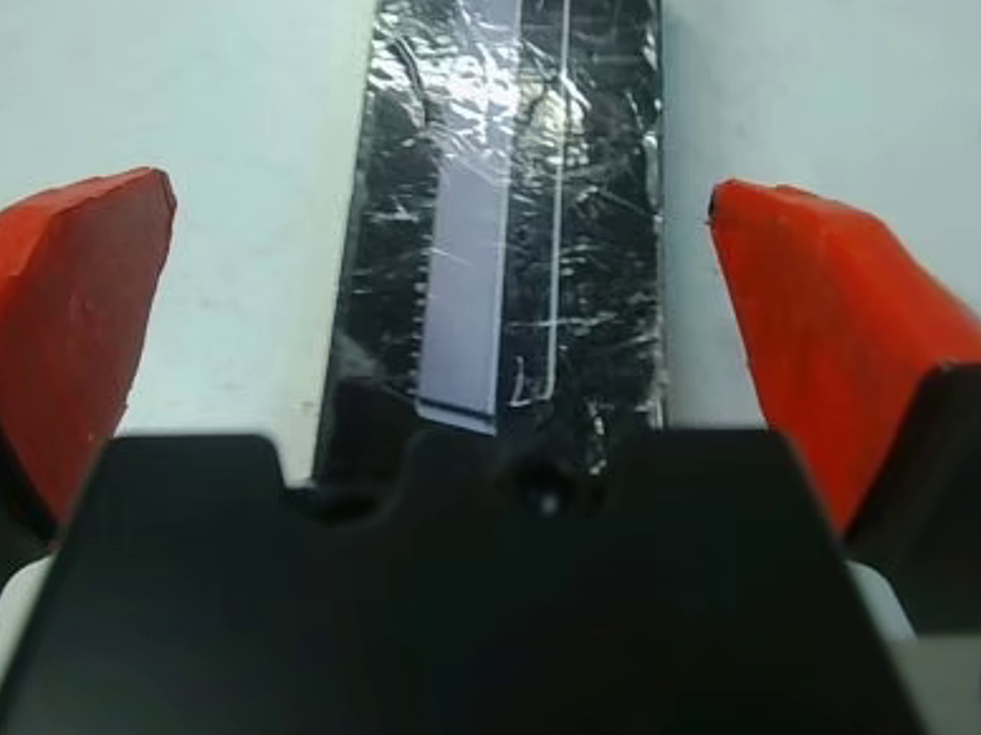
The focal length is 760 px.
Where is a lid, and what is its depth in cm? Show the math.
Location: (519, 137)
Edge pixels: (352, 195), (661, 195)
Size in pixels = 661 − 352 = 309 px
Real size ≈ 5.2 cm
Depth = focal length × real size / size in pixels = 760 × 5.2 / 309 = 12.8 cm
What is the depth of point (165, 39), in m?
0.180
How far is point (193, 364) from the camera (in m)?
0.154
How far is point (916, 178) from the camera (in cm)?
14.1
